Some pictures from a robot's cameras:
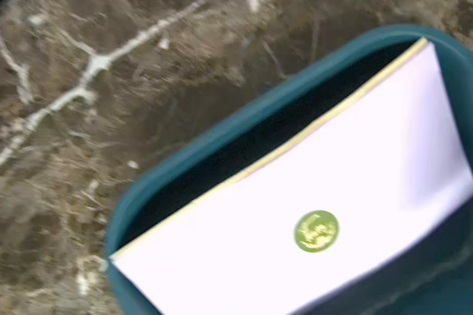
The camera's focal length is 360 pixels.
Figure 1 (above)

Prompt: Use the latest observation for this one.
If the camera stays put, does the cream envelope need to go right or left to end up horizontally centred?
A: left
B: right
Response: A: left

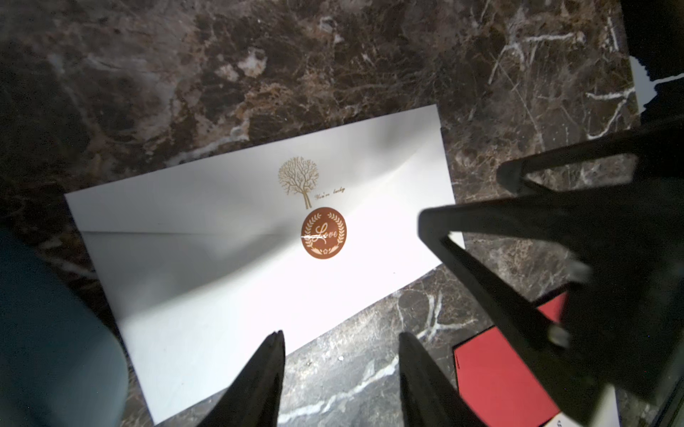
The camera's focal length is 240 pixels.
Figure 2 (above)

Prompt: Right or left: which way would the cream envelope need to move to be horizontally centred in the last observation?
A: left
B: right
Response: B: right

